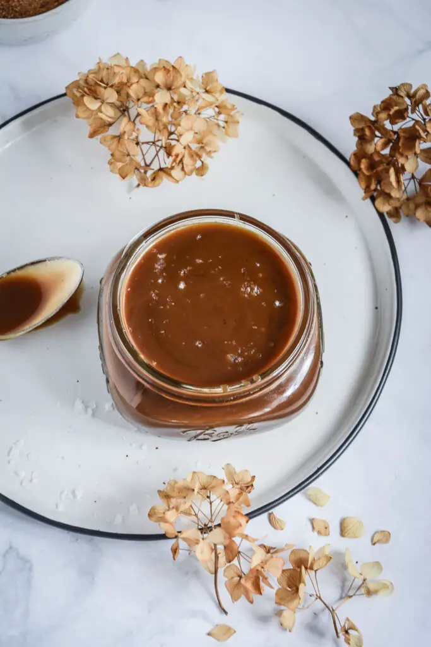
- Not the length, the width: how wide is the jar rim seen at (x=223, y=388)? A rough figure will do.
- 3 inches.
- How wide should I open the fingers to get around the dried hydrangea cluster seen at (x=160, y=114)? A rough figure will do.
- 3 inches.
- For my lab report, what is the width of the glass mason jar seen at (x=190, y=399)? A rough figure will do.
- 3 inches.
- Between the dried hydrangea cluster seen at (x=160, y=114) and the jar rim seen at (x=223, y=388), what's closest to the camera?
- The jar rim.
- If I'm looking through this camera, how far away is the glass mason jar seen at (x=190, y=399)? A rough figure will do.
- 13 inches.
